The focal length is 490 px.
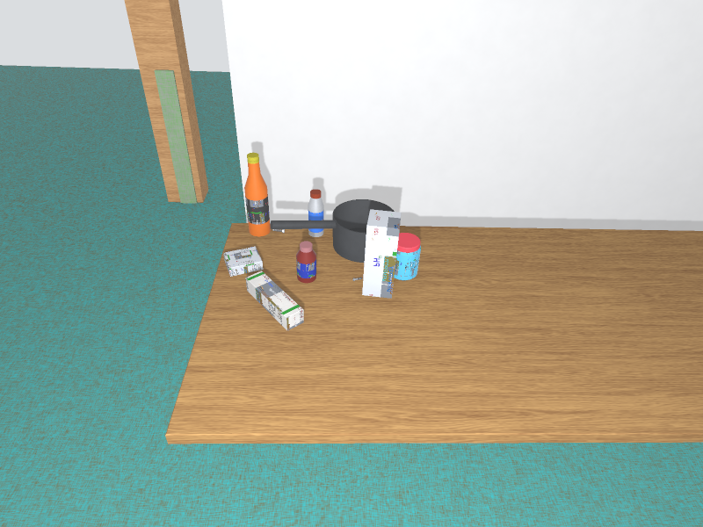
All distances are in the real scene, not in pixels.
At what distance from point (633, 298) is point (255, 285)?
3.033 feet

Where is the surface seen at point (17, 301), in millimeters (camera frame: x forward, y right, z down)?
(2281, -1568, 179)

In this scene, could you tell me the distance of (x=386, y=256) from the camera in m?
1.098

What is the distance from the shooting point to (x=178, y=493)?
159.1cm

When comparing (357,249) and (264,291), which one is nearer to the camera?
(264,291)

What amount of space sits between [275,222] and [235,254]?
14.3 cm

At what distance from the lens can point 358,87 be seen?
4.734 feet

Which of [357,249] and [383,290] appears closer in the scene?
[383,290]

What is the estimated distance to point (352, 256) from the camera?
1.273 metres

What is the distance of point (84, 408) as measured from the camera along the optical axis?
183.2 cm

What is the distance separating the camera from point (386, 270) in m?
1.121

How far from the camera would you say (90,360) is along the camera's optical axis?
6.618 feet

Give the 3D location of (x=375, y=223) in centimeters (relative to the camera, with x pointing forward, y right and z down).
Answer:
(106.3, 5.3, -8.7)

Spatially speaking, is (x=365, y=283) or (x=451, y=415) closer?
(x=451, y=415)

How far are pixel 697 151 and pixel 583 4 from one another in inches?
26.14

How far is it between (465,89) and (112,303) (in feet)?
6.025

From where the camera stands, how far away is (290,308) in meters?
1.069
